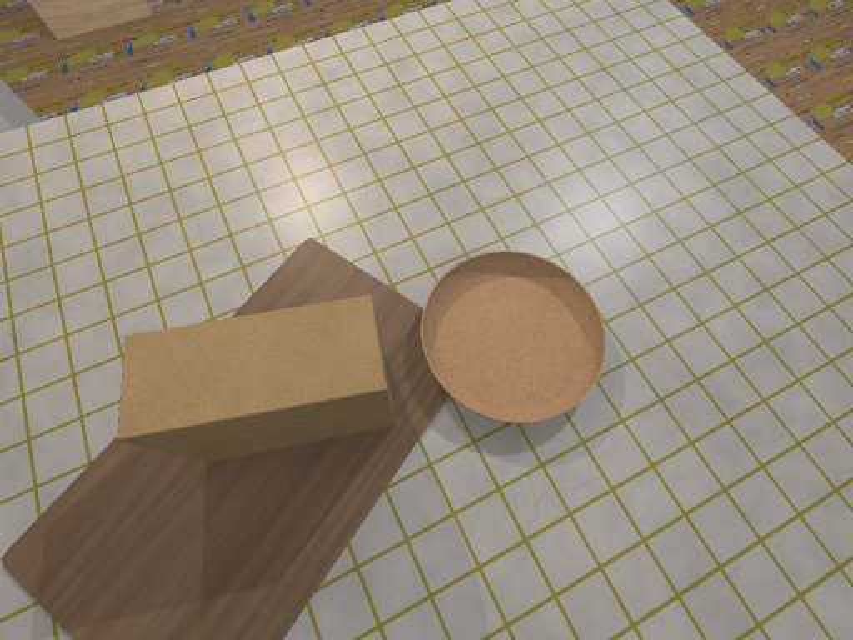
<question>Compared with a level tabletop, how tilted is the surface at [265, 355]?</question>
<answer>0°</answer>
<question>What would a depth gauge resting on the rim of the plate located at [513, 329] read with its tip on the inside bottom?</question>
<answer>0.018 m</answer>
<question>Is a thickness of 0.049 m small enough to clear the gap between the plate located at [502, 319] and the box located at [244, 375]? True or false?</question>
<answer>false</answer>
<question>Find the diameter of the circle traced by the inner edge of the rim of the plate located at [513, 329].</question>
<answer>0.158 m</answer>
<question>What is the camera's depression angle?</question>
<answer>66°</answer>
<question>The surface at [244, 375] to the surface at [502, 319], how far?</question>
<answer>0.233 m</answer>
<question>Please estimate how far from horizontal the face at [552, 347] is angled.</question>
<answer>0°</answer>
